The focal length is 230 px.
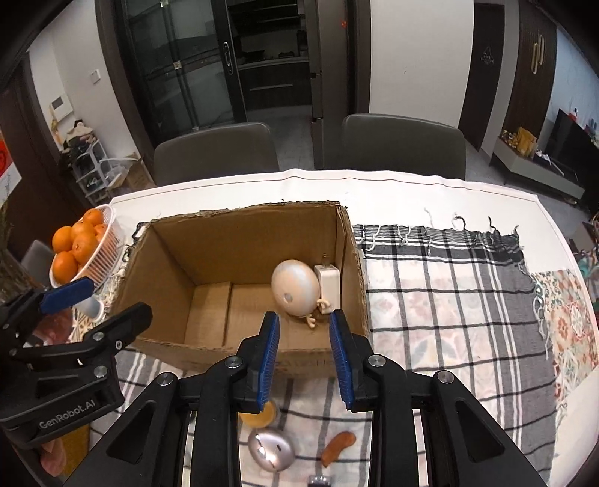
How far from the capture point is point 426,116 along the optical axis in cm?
106.5

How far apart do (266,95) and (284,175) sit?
2.887 m

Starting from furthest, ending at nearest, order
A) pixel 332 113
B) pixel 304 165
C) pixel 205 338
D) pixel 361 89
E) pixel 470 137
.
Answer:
pixel 470 137 > pixel 304 165 > pixel 332 113 > pixel 361 89 > pixel 205 338

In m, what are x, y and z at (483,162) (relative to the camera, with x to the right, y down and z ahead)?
(2.072, -0.968, 1.898)

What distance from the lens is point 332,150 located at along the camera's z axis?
1594 mm

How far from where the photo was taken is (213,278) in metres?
0.329

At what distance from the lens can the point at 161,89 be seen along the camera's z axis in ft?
3.506

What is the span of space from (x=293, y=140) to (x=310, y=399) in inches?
88.99

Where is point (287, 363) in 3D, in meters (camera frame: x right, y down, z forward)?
(-0.010, 0.098, 0.173)

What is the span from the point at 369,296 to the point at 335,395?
0.148 metres

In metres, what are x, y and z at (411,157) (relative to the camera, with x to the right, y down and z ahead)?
(0.292, -0.229, 0.528)

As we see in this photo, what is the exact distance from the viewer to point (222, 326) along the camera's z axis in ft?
0.970

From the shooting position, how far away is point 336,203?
0.749 ft

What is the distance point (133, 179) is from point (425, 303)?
1821 mm

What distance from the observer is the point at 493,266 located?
322mm

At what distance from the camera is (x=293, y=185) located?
19.68 inches

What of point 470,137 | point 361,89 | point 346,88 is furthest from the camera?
point 470,137

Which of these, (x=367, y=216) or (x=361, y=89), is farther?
(x=361, y=89)

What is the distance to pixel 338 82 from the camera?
116.9 cm

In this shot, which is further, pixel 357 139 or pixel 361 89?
pixel 361 89

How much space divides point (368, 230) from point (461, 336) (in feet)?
0.780

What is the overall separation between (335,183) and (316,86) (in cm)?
114.1

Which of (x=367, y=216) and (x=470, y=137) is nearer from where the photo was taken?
(x=367, y=216)
